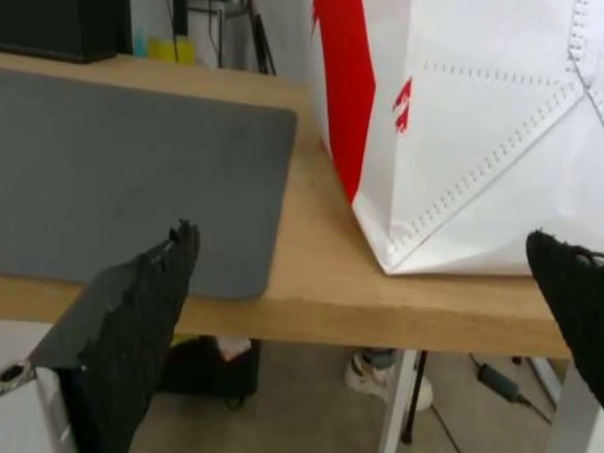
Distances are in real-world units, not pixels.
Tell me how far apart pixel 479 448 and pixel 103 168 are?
3.860ft

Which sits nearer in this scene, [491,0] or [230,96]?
[491,0]

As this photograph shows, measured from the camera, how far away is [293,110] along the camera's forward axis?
54.5 cm

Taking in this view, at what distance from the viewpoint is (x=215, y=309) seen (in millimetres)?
204

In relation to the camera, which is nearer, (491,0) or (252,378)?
(491,0)

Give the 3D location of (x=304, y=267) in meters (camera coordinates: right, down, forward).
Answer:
(0.002, 0.018, 0.227)

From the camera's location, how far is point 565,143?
8.15 inches

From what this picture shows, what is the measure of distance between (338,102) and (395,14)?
0.06 metres

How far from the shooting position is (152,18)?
42.06 inches

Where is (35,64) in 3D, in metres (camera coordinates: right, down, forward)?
(-0.379, -0.173, 0.591)

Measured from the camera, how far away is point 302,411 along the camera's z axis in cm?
115.0

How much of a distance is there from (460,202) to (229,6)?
1.91m

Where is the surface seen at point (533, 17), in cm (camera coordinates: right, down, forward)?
(11.8, -8.0, 19.4)

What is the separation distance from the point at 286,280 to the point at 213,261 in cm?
4.3

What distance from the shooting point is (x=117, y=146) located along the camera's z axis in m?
0.36

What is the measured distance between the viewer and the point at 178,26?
3.699ft

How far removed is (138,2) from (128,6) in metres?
0.18

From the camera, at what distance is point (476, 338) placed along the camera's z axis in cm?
20.9

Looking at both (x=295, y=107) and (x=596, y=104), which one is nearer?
(x=596, y=104)

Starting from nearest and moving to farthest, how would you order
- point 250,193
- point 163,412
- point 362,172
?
1. point 362,172
2. point 250,193
3. point 163,412

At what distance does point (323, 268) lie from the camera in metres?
0.23

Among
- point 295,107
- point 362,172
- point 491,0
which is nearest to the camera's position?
point 491,0

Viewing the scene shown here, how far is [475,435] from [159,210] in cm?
118.8
